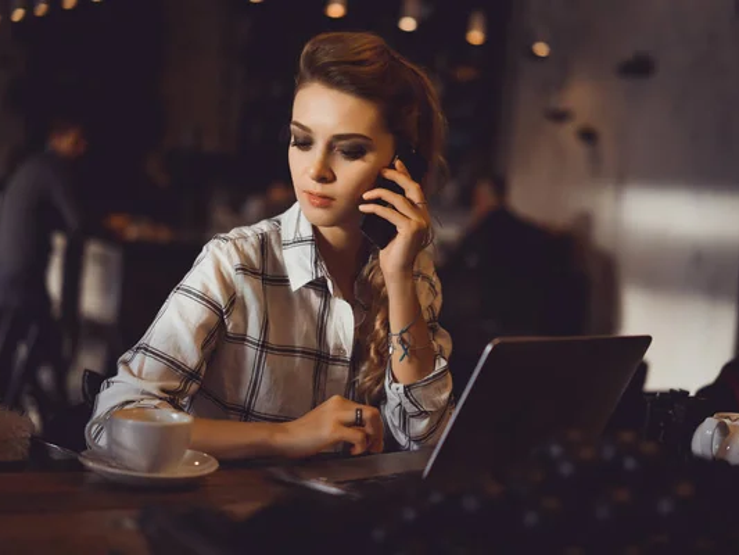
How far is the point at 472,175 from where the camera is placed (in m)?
8.55

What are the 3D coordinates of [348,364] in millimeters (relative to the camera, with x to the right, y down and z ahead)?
(-38, 158, 2008)

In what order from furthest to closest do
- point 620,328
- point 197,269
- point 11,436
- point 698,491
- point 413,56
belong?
point 413,56
point 620,328
point 197,269
point 11,436
point 698,491

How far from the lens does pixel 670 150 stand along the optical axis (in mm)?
6485

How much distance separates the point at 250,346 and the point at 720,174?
467cm

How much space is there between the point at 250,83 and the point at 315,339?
351 inches

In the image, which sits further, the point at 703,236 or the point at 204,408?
the point at 703,236

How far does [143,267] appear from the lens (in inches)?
258

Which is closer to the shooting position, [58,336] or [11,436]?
[11,436]

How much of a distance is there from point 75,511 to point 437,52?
8.15m

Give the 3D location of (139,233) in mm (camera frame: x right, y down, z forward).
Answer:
(-1587, -301, 7601)

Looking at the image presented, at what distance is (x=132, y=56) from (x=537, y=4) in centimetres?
420

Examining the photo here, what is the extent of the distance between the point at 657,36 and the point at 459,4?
2596 millimetres

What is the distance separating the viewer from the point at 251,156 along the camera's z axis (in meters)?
10.6

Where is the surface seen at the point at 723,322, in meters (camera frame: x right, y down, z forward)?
(1.93, 0.25, 6.00)

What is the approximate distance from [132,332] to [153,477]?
5.30 metres

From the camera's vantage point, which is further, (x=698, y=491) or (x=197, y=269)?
(x=197, y=269)

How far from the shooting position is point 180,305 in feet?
5.82

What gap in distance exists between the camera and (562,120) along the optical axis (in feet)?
24.8

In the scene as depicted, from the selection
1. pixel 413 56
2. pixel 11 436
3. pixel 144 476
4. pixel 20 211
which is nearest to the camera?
pixel 144 476

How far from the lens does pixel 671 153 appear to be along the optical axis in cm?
647

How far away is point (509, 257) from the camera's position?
22.6ft

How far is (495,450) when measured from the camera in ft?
4.39
